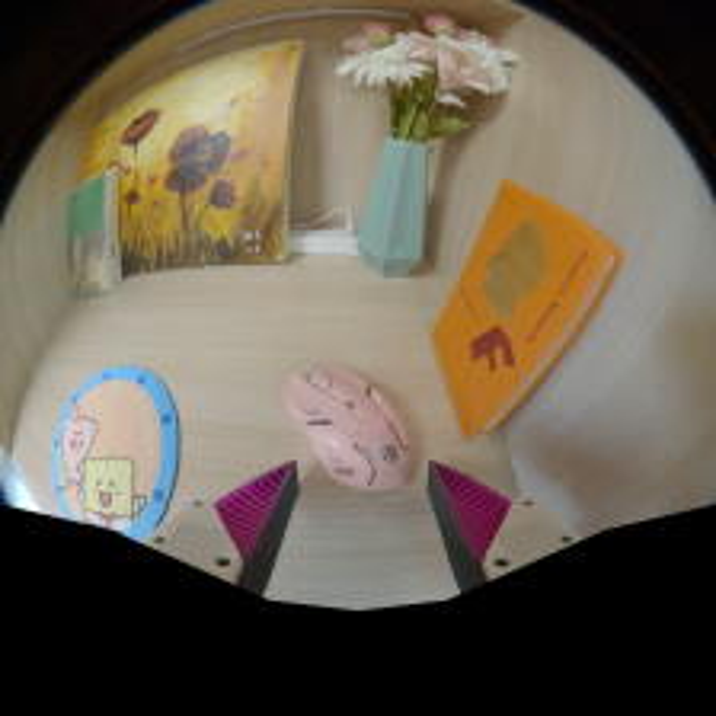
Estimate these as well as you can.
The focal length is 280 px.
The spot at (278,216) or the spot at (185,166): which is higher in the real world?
the spot at (185,166)
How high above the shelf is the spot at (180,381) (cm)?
0.0 cm
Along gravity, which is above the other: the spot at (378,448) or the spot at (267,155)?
the spot at (267,155)
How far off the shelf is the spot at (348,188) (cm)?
9.9 cm
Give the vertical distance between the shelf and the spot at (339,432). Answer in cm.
3.6 cm
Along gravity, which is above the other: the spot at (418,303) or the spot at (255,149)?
the spot at (255,149)
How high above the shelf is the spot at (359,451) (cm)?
3.2 cm
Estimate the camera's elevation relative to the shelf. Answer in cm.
20.5 cm
